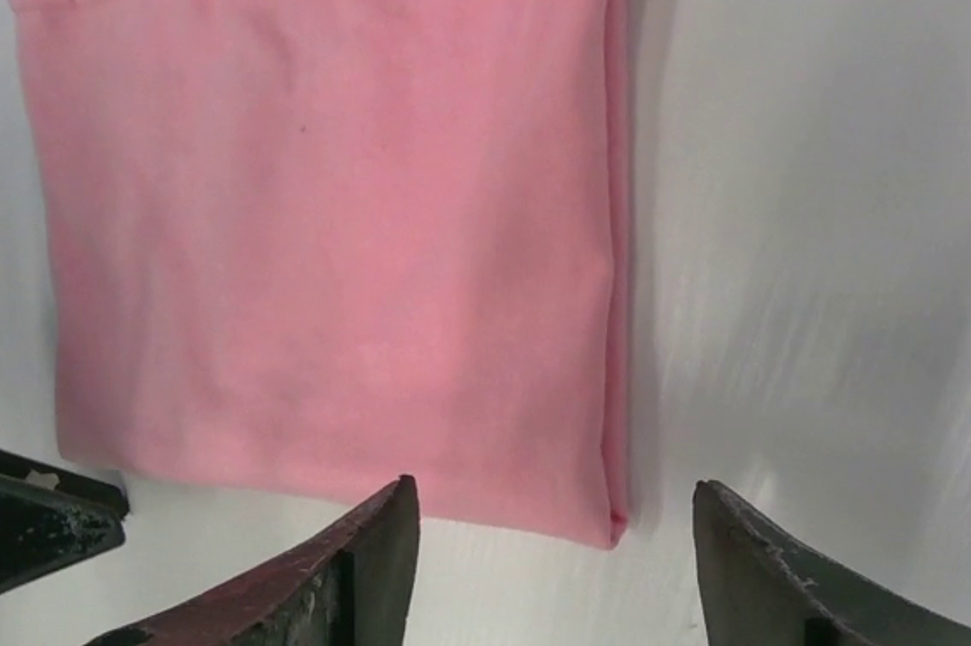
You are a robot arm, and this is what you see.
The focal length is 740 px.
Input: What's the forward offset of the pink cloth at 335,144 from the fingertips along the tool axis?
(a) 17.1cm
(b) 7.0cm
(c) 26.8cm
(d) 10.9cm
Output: (d)
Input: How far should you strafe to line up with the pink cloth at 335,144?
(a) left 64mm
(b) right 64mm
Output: (a)
